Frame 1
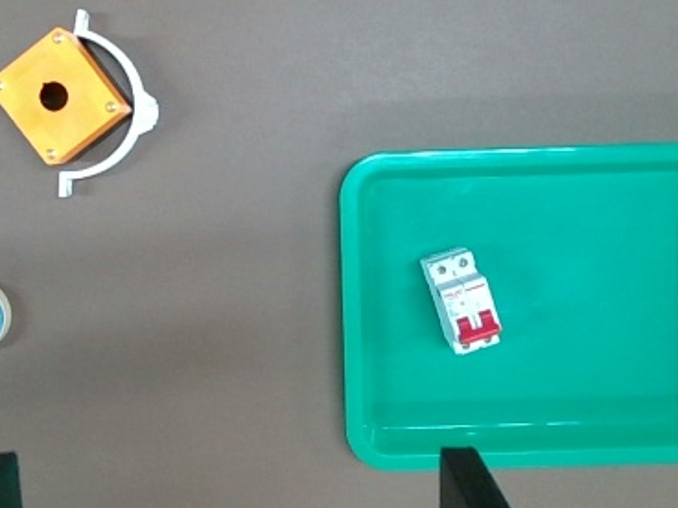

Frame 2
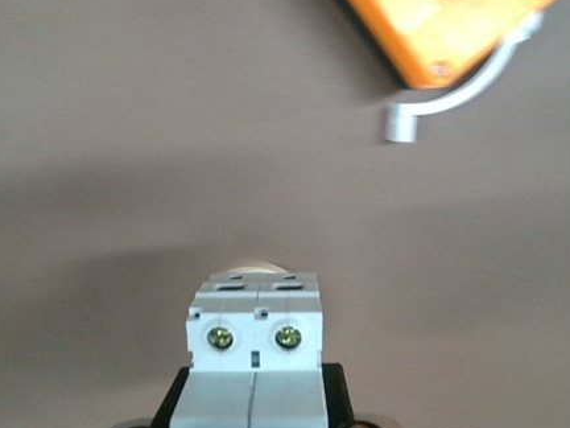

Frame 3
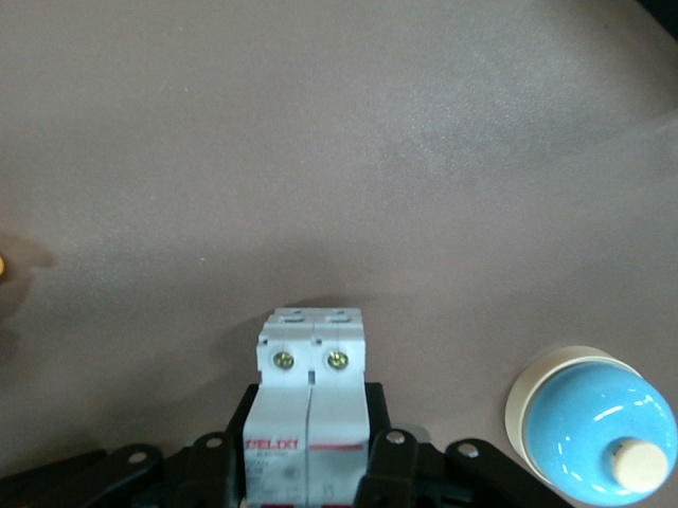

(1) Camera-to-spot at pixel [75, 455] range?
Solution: The distance from the camera to the spot at pixel [75, 455] is 17.9 centimeters.
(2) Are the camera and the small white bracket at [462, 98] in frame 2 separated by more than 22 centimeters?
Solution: Yes.
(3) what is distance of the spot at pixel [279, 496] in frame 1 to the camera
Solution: The camera sees the spot at pixel [279, 496] in frame 1 at a depth of 63.3 centimeters.
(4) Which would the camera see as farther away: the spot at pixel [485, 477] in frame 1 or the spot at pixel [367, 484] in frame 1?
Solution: Depth comparison of the spot at pixel [485, 477] in frame 1 and the spot at pixel [367, 484] in frame 1: the farther is the spot at pixel [367, 484] in frame 1.
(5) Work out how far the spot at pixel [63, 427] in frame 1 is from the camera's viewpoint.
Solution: The image puts the spot at pixel [63, 427] in frame 1 at a depth of 61.0 centimeters.
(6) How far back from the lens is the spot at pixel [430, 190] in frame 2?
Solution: The estimated depth of the spot at pixel [430, 190] in frame 2 from the camera is 30.3 centimeters.
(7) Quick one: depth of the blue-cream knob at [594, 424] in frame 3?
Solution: The blue-cream knob at [594, 424] in frame 3 has a depth from the camera of 15.5 centimeters.
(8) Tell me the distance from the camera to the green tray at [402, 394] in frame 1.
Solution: The estimated depth of the green tray at [402, 394] in frame 1 from the camera is 62.4 centimeters.
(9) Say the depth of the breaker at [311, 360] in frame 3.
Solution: The camera is separated from the breaker at [311, 360] in frame 3 by 13.5 centimeters.
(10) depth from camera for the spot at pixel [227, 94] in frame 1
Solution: The distance between the lens and the spot at pixel [227, 94] in frame 1 is 57.2 centimeters.
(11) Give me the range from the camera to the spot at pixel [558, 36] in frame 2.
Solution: The spot at pixel [558, 36] in frame 2 sits 28.9 centimeters from the camera.
